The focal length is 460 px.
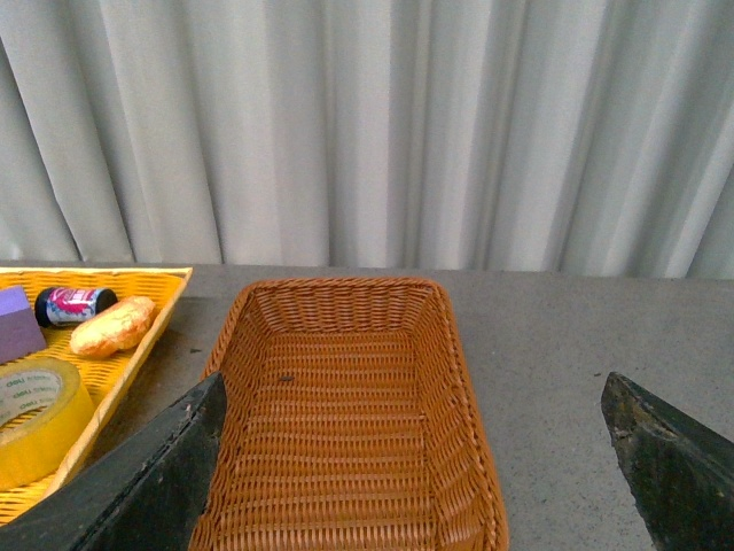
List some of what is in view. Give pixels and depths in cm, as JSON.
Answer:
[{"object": "brown basket", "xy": [345, 426], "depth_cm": 43.2}, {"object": "tape", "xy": [34, 419], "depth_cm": 37.4}]

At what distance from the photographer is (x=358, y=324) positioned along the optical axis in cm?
56.2

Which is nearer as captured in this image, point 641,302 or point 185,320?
point 185,320

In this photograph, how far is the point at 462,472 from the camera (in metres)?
0.351

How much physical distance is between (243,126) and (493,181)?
373mm

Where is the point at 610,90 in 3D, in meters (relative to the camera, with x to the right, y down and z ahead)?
(0.332, -0.261, 0.618)

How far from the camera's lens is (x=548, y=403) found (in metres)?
0.478

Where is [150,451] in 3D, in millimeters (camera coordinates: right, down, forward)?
(-35, 27, 73)

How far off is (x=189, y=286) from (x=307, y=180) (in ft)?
0.769

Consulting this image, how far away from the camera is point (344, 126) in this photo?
2.105ft

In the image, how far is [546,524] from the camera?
36.1cm

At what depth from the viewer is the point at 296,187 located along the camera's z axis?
66.3 centimetres

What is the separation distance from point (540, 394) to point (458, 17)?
463 mm

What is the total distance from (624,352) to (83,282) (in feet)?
2.269

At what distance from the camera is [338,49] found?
1.939ft

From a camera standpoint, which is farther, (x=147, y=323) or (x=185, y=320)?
(x=185, y=320)

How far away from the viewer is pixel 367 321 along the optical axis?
0.563 meters

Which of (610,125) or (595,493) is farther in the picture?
(610,125)
